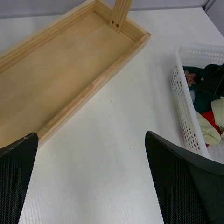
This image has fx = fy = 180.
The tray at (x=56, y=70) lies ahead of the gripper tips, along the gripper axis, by 341 millimetres.
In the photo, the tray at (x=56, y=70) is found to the left of the gripper.
